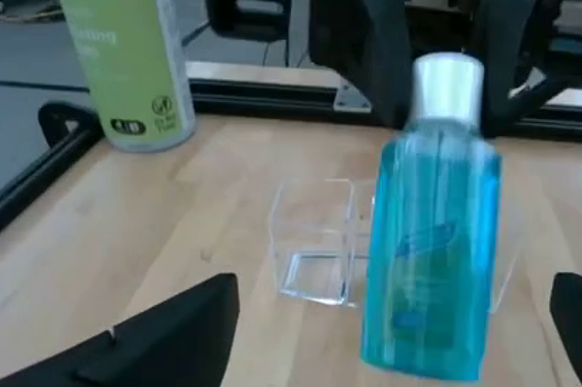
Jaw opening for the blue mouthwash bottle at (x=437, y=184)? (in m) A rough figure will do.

Close to 0.03 meters.

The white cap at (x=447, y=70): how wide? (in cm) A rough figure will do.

My estimate is 2 centimeters.

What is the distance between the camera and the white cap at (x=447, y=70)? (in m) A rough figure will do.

Roughly 0.13 meters from the viewpoint.

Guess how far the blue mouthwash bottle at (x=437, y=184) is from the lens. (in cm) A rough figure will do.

Estimated at 12 centimeters.

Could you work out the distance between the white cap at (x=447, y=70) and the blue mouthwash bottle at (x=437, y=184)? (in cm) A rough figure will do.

3 centimeters or so.

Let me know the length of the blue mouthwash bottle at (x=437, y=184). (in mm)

Looks like 87 millimeters.

